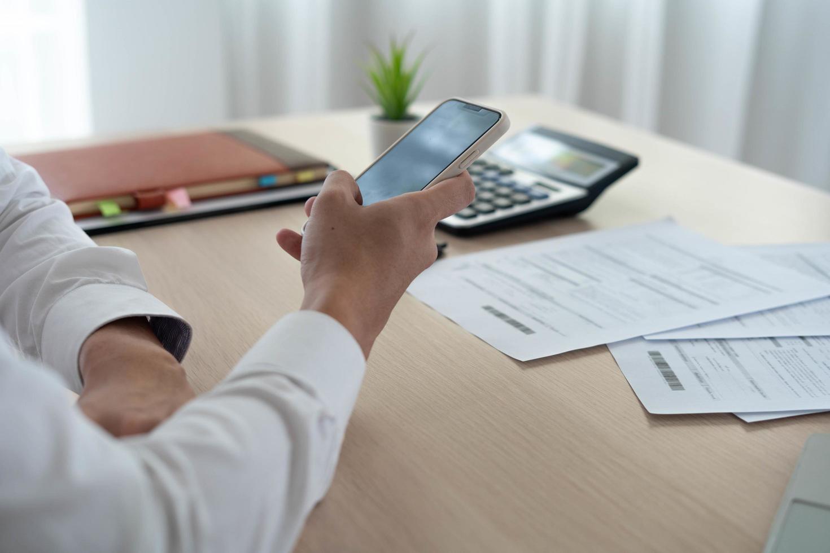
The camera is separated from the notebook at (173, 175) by 94 centimetres.
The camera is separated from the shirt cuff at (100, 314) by 67 centimetres.
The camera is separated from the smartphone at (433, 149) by 75 centimetres.
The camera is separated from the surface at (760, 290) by 79 centimetres.
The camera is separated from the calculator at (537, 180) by 98 centimetres.
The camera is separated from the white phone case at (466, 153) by 72 centimetres.
